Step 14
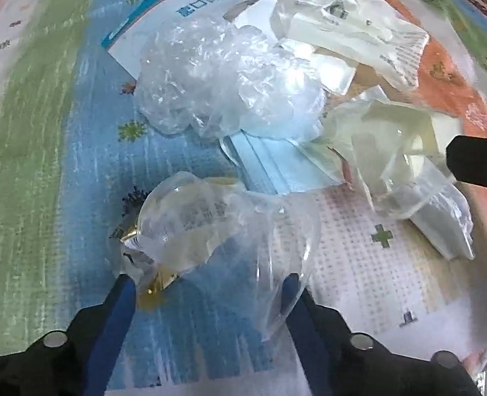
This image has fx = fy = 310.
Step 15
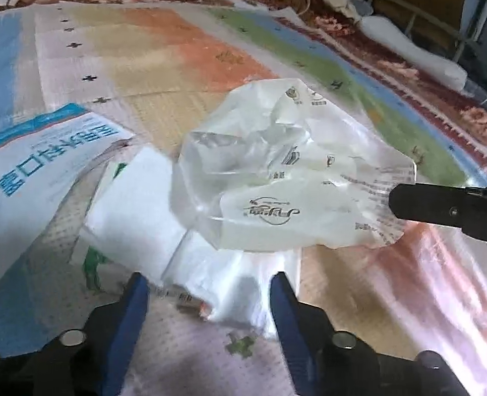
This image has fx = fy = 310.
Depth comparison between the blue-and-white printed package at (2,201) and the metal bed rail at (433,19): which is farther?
The metal bed rail

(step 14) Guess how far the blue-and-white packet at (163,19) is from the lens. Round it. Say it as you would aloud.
Twenty-five centimetres

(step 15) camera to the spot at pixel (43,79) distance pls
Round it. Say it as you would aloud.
Twenty-five centimetres

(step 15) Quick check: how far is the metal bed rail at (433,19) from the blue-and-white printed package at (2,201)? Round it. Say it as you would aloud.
One hundred fifteen centimetres

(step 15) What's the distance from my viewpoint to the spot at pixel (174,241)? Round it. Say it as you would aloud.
Thirteen centimetres

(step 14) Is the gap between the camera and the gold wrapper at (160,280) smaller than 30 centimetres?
Yes

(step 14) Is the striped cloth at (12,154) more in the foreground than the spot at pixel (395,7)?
Yes

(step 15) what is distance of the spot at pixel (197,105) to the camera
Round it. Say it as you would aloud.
Twenty-eight centimetres

